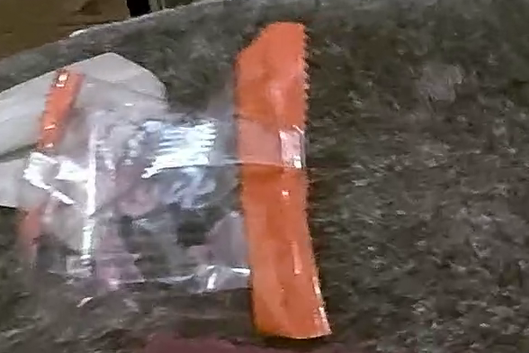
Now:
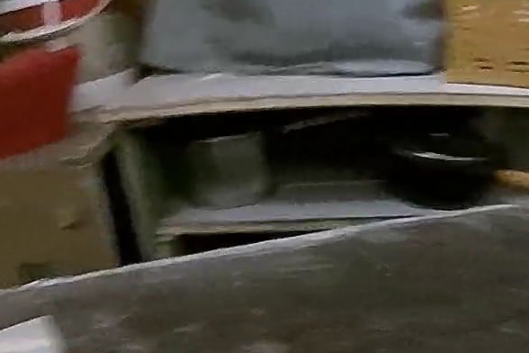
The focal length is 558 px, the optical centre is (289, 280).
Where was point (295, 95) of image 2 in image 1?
out of view
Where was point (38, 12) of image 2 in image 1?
out of view
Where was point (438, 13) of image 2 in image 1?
out of view
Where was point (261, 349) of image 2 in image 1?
[436, 71]
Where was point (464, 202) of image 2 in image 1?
out of view
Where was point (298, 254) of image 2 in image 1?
out of view
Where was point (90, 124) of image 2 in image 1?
out of view
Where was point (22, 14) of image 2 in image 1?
out of view
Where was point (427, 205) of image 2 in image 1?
out of view
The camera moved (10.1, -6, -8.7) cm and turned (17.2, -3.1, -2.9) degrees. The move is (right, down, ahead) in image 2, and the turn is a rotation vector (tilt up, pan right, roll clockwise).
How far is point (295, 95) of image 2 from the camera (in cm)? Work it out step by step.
Same point in image 1: out of view, so can't triangulate
Depth ~ 69.7 cm
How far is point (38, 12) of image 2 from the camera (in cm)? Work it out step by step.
Same point in image 1: out of view, so can't triangulate
Depth ~ 76.9 cm
